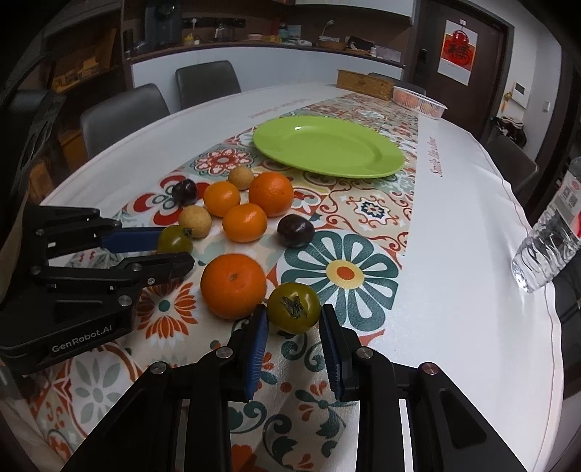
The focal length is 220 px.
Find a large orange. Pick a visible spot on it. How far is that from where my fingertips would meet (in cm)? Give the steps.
Where the fingertips would meet: pixel (295, 311), depth ≈ 12.9 cm
Large orange: pixel (245, 223), depth ≈ 16.2 cm
Forward = object depth − fingertip depth = 16.2 − 12.9 = 3.3 cm
Right of the fingertips ≈ -3.7 cm
Down from the fingertips ≈ -5.6 cm
Straight-line distance = √(forward² + right² + down²) = √(3.3² + (-3.7)² + (-5.6)²) = 7.5 cm
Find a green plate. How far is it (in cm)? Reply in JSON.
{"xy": [329, 146], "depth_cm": 30.3}
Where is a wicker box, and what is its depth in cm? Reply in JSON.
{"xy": [376, 87], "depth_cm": 74.1}
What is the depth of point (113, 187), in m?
0.231
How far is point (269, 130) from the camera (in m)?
0.306
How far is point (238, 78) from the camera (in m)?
1.058
